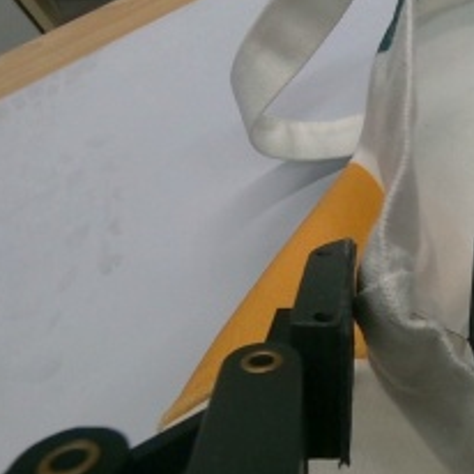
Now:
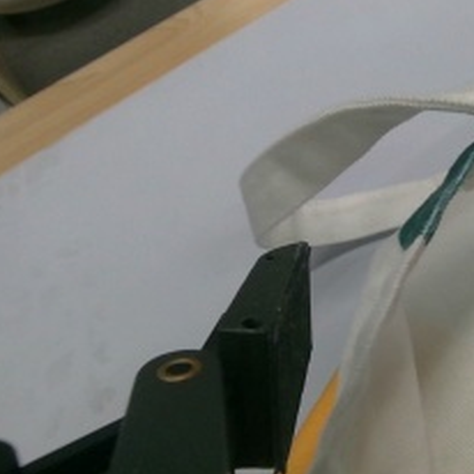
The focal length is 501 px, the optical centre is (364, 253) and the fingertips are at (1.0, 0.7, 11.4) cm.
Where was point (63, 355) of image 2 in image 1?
[81, 226]
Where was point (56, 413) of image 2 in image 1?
[69, 272]
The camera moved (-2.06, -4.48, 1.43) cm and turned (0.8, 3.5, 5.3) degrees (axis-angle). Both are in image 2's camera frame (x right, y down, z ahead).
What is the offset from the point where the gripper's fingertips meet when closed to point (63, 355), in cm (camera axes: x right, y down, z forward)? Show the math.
Same point in image 1: (81, 226)
Lens distortion: small
With the camera's turn undone = (81, 226) rotated by (-0.8, -3.5, -5.3) degrees = (38, 261)
Parallax in y = 261 - 355 = -94 px
Pixels from centre = 261 - 253 = 8 px
Depth = (focal length * move down - pixels from centre * move ahead) / parallax = (501 * (-4.48) - 8 * 1.43) / (-94) = (-2244.48 - 11.44) / (-94) = -2255.92 / (-94) = 24.0 cm
Right of the camera = (x - centre x) * depth / focal length = (63 - 364) * 24.0 / 501 = -14.4 cm
Down from the camera = (y - centre y) * depth / focal length = (355 - 253) * 24.0 / 501 = 4.9 cm
Offset = (right, down, depth) - fingertips = (-14.4, 4.9, 24.0) - (1.0, 0.7, 11.4) = (-15.4, 4.2, 12.6) cm
Between the fingers? no
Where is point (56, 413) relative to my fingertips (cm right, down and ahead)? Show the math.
Same point in image 1: (69, 272)
Lens distortion: small
With the camera's turn undone = (69, 272) rotated by (-0.8, -3.5, -5.3) degrees = (29, 310)
Parallax in y = 310 - 413 = -103 px
Pixels from centre = 310 - 253 = 57 px
Depth = (focal length * move down - pixels from centre * move ahead) / parallax = (501 * (-4.48) - 57 * 1.43) / (-103) = (-2244.48 - 81.51) / (-103) = -2325.99 / (-103) = 22.6 cm
Right of the camera ≈ -14.1 cm
Down from the camera ≈ 7.3 cm
Offset = (right, down, depth) - fingertips = (-14.1, 7.3, 22.6) - (1.0, 0.7, 11.4) = (-15.1, 6.6, 11.2) cm
Between the fingers? no
